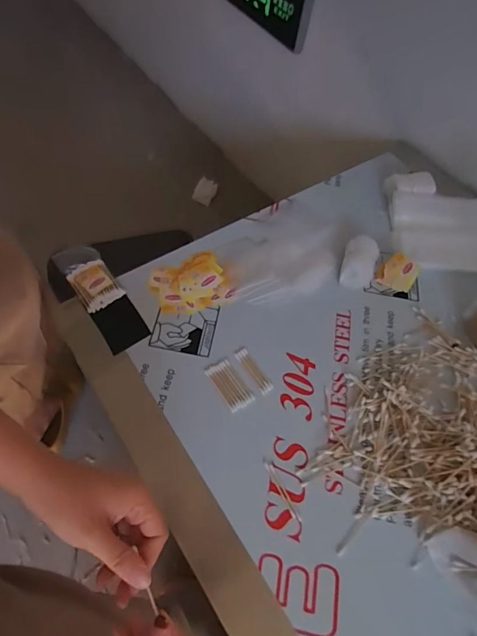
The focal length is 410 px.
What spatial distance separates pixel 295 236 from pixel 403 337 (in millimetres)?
244

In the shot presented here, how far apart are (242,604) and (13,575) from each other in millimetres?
254

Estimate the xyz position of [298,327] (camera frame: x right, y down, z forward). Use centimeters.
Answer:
(9.1, 1.5, 62.6)

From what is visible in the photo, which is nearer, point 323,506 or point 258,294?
point 323,506

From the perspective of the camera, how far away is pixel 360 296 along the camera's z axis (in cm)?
66.4

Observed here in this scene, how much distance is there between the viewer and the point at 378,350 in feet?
2.029

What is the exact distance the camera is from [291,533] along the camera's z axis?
0.481 meters

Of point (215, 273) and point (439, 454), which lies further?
point (215, 273)

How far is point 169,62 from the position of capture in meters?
1.518

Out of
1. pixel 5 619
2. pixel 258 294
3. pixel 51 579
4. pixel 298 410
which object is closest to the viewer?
pixel 5 619

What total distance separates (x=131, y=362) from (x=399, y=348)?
397 millimetres

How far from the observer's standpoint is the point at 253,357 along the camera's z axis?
59.1 centimetres

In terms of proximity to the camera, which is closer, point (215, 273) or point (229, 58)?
point (215, 273)

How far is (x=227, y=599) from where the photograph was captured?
1.487ft

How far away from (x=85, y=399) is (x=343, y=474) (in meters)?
0.731

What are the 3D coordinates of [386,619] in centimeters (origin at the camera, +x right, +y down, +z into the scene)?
(16.4, 33.7, 45.4)

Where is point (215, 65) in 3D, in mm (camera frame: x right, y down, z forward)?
(-77, -828, 1365)

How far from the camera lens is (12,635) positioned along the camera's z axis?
13.65 inches

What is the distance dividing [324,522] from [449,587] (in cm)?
14.6

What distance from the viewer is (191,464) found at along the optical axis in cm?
52.9

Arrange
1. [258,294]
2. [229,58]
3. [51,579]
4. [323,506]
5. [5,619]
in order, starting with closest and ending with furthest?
[5,619] → [51,579] → [323,506] → [258,294] → [229,58]

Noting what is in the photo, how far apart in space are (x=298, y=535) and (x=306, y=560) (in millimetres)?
27

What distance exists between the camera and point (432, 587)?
462 millimetres
